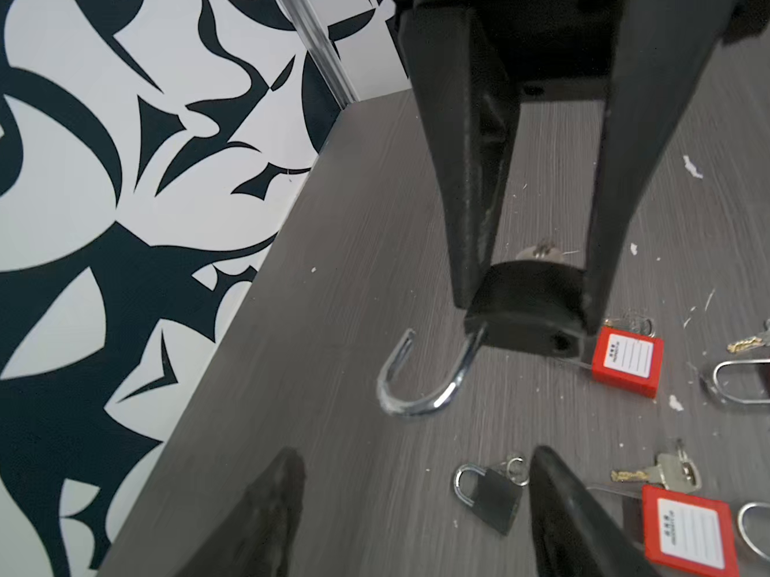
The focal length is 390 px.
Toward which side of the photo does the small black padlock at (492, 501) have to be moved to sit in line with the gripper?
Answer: Left.
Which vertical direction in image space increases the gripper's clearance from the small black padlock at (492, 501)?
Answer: Up.
